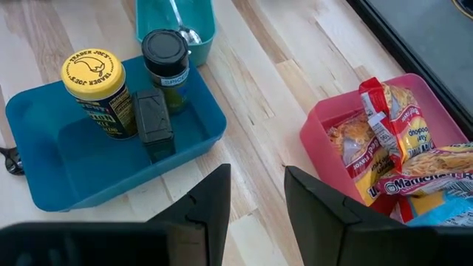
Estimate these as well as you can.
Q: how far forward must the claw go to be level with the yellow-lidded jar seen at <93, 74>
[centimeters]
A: To be level with the yellow-lidded jar seen at <93, 74>, the gripper must still advance 11.1 cm.
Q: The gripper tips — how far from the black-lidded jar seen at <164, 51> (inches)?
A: The distance separating the black-lidded jar seen at <164, 51> from the fingertips is 6.9 in.
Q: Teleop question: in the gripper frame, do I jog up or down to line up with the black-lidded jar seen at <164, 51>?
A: For pointing at the black-lidded jar seen at <164, 51>, the required vertical shift in the gripper's frame is up.
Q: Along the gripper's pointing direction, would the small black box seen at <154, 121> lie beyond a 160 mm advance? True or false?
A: False
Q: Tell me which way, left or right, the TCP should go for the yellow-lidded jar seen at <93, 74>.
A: For alignment with the yellow-lidded jar seen at <93, 74>, the direction of travel is left.
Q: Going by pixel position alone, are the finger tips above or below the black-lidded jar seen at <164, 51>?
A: The finger tips appear below the black-lidded jar seen at <164, 51> in the 2D image.
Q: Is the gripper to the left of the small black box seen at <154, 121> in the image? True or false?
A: False
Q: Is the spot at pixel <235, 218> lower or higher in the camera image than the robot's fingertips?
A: The spot at pixel <235, 218> is lower in the camera image.
